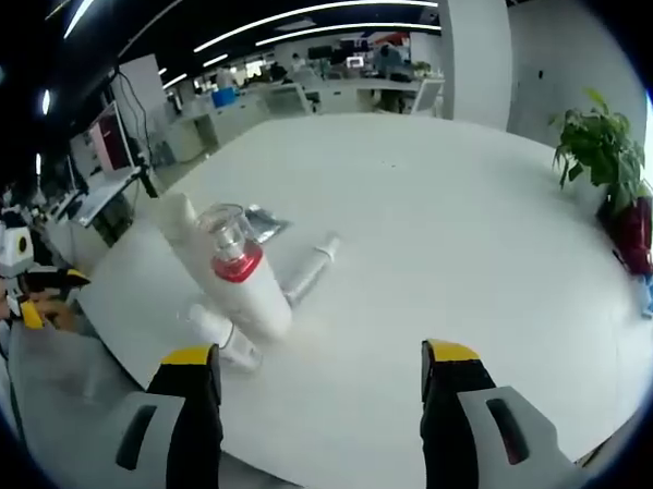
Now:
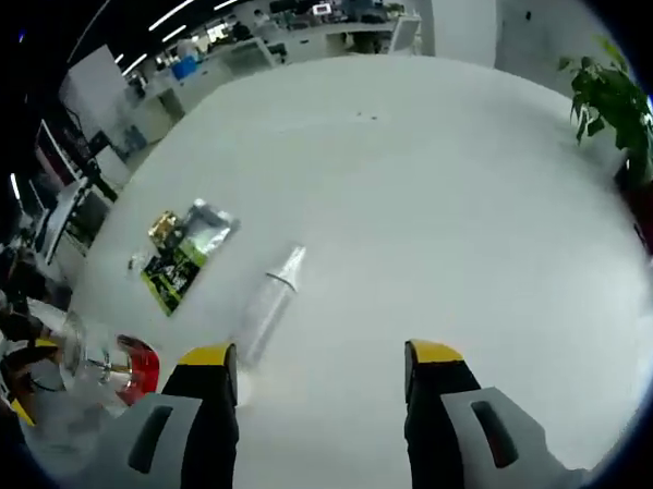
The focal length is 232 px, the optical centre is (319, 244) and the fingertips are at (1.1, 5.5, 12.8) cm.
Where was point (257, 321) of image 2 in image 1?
[299, 280]
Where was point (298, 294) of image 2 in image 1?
[331, 269]
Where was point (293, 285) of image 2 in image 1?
[332, 259]
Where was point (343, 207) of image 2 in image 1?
[369, 221]
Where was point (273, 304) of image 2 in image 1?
[315, 268]
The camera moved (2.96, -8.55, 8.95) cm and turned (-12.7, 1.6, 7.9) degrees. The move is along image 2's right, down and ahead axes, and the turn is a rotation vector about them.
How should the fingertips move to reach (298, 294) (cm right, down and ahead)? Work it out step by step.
Same point in image 1: (331, 269)
Lens distortion: small
Corrected for the turn = (331, 269) rotated by (12.7, -1.6, -7.9) degrees = (324, 216)
Shift in y = 216 - 294 = -78 px
Pixels from centre = 216 - 244 = -28 px
Depth = (focal length · move down - pixels from centre · move ahead) / shift = (232 · (-8.55) - (-28) · 8.95) / (-78) = (-1983.6 - (-250.6)) / (-78) = -1733 / (-78) = 22.2 cm
Right of the camera = (x - centre x) · depth / focal length = (298 - 319) · 22.2 / 232 = -2.0 cm
Down from the camera = (y - centre y) · depth / focal length = (294 - 244) · 22.2 / 232 = 4.8 cm
From the fingertips = (right, down, depth) - fingertips = (-2.0, 4.8, 22.2) - (1.1, 5.5, 12.8) = (-3.1, -0.7, 9.4) cm
If I closed now, would that point be between the fingertips? no
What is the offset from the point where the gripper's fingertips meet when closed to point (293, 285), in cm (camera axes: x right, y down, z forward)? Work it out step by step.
Same point in image 1: (332, 259)
Lens distortion: small
Corrected for the turn = (332, 259) rotated by (12.7, -1.6, -7.9) degrees = (324, 206)
Shift in y = 206 - 285 = -79 px
Pixels from centre = 206 - 244 = -38 px
Depth = (focal length · move down - pixels from centre · move ahead) / shift = (232 · (-8.55) - (-38) · 8.95) / (-79) = (-1983.6 - (-340.1)) / (-79) = -1643.5 / (-79) = 20.8 cm
Right of the camera = (x - centre x) · depth / focal length = (293 - 319) · 20.8 / 232 = -2.3 cm
Down from the camera = (y - centre y) · depth / focal length = (285 - 244) · 20.8 / 232 = 3.7 cm
From the fingertips = (right, down, depth) - fingertips = (-2.3, 3.7, 20.8) - (1.1, 5.5, 12.8) = (-3.4, -1.8, 8.0) cm
If I closed now, would that point be between the fingertips? no
